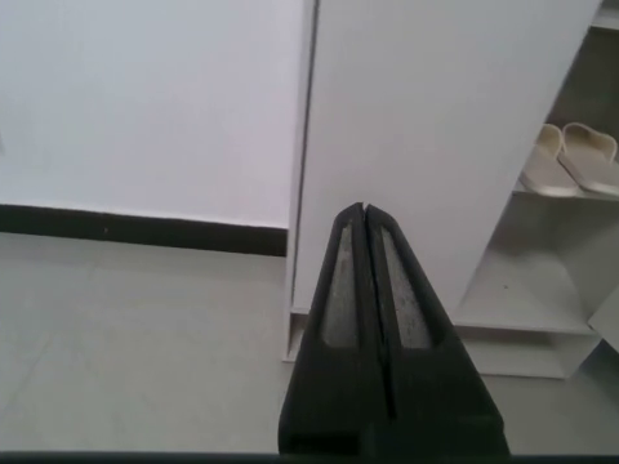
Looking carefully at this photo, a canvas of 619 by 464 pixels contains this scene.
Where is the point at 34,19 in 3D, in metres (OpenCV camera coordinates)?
(-0.285, -0.220, 0.449)

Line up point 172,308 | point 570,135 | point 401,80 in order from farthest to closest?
1. point 172,308
2. point 570,135
3. point 401,80

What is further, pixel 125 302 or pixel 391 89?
pixel 125 302

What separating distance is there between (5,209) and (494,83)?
613mm

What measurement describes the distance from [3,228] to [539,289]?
705 millimetres

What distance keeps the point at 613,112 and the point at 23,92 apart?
0.661m

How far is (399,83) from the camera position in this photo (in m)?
0.283

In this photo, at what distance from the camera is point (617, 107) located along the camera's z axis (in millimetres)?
442

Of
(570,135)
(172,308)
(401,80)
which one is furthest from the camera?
(172,308)

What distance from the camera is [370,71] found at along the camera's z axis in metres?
0.279

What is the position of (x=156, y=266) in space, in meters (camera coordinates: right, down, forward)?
(-0.207, 0.046, 0.581)

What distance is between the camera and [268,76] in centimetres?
47.3

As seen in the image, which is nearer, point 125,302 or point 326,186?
point 326,186

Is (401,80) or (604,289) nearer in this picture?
(401,80)

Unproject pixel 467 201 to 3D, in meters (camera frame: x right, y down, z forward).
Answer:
(0.130, -0.025, 0.341)

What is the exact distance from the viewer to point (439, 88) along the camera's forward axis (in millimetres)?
285

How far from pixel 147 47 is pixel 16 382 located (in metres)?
0.383

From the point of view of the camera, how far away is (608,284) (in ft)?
1.430

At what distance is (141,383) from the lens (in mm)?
464

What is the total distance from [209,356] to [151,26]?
1.202 ft

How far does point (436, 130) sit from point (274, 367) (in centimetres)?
32.7

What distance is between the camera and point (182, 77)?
18.84 inches

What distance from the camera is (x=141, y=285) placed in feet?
1.826
